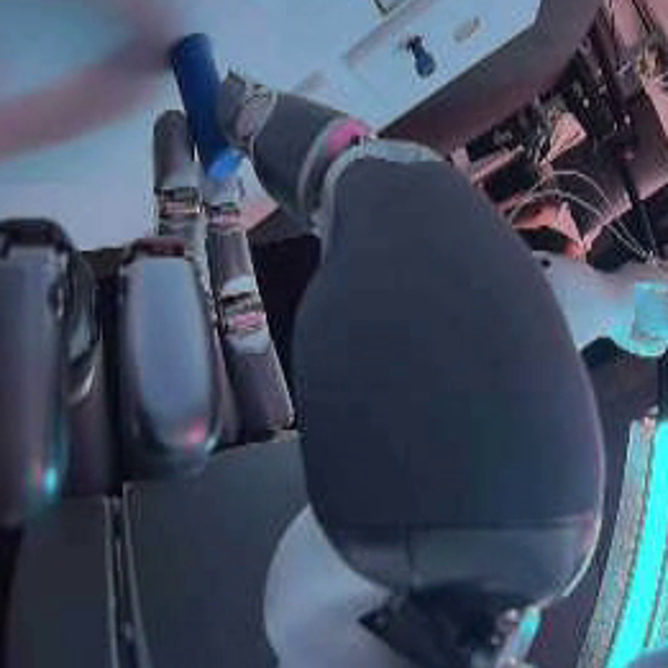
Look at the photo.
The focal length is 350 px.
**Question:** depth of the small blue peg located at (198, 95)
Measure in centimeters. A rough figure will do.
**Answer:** 10 cm.

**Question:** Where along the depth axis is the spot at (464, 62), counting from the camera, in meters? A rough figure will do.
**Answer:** 0.26 m.

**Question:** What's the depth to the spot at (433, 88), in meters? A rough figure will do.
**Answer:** 0.29 m.

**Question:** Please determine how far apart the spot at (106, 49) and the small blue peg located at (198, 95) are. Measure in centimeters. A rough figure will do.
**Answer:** 4 cm.

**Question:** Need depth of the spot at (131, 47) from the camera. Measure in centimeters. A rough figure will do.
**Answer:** 9 cm.

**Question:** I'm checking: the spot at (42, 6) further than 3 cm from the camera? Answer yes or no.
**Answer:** Yes.

